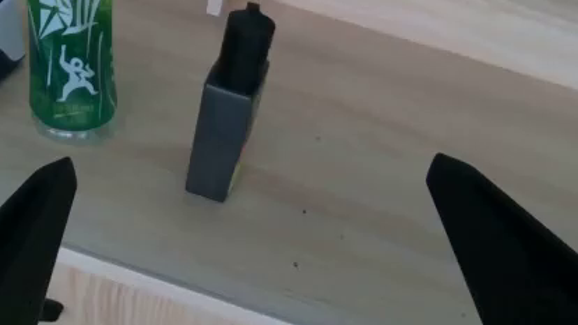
the small dark pump bottle depth estimate ... 298 mm
width across the small dark pump bottle ... 35 mm
the small dark pump bottle measured length ... 145 mm
